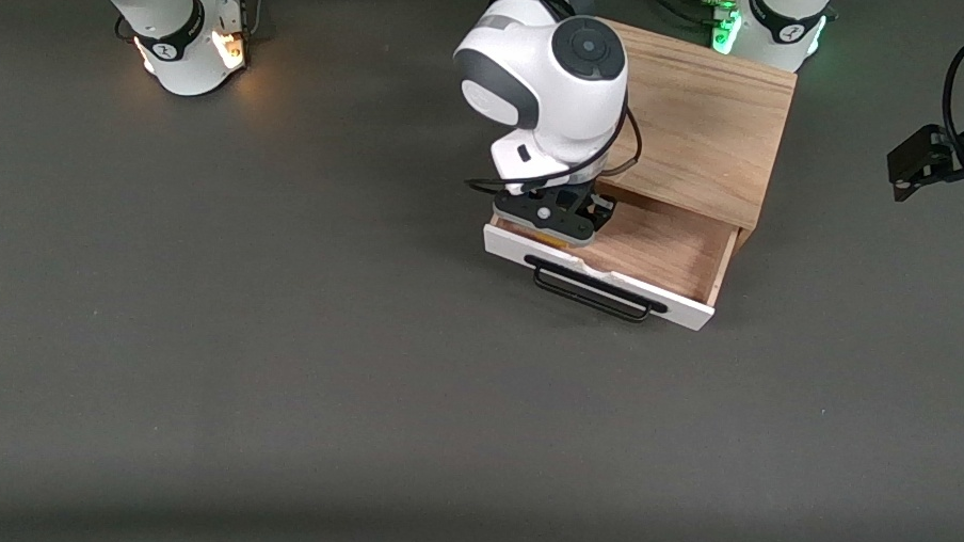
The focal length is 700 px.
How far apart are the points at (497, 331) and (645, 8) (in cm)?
68.6
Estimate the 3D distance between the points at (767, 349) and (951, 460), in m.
0.286
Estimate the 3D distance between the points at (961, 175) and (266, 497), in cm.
91.6
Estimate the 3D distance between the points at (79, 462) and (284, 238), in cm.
45.7
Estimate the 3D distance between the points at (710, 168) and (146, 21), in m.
0.891
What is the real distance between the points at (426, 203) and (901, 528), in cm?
84.7
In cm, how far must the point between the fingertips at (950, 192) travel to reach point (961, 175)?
7.6
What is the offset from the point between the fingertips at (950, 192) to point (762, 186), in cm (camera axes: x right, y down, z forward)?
-5.2, -4.8, 27.9
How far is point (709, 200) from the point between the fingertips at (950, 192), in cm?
30.4
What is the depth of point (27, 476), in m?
1.037
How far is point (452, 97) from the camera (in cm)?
123.0
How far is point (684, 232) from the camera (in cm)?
99.5
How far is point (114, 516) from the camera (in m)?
1.008
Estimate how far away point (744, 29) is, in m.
1.172
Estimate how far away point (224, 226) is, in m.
1.171
